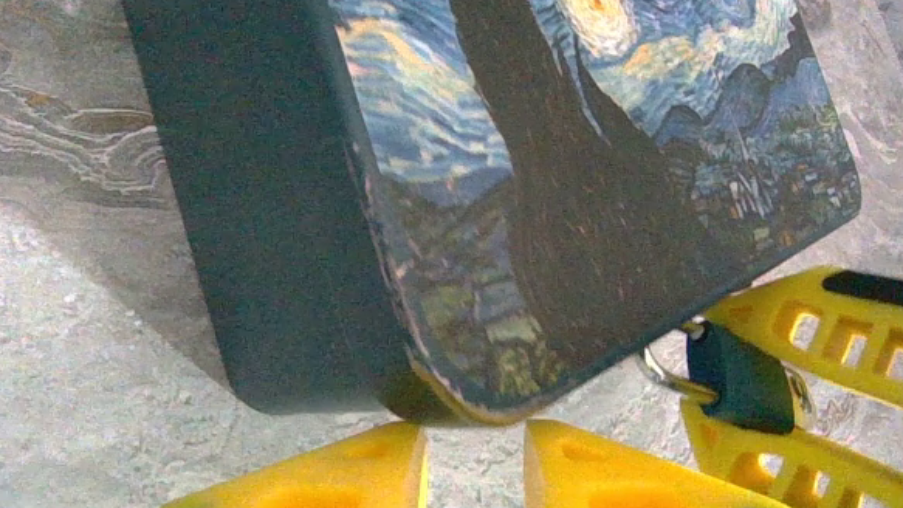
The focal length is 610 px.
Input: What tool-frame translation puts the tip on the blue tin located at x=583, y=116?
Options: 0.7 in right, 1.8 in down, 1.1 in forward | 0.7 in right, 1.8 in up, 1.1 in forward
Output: 0.7 in right, 1.8 in up, 1.1 in forward
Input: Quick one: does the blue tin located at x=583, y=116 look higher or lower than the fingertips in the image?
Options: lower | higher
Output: higher
